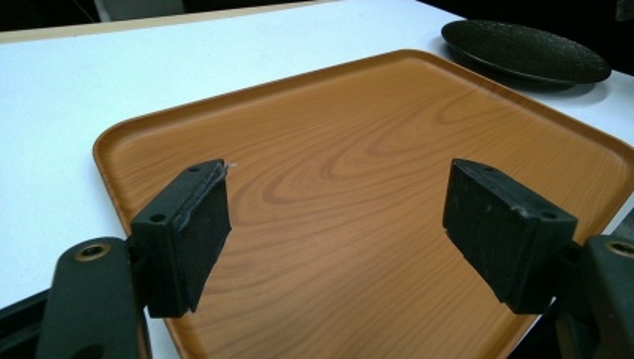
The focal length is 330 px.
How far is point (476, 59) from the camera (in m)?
0.387
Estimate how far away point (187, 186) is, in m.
0.086
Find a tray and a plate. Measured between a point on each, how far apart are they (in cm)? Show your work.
Tray: at (359, 172), depth ≈ 24.4 cm
Plate: at (524, 50), depth ≈ 45.5 cm
Offset in the image plane ≈ 31.6 cm
Depth offset = 45.5 − 24.4 = 21.1 cm
Straight-line distance = √(offset in the image plane² + depth offset²) = √(31.6² + 21.1²) = 38.0 cm
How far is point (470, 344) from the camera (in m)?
0.162
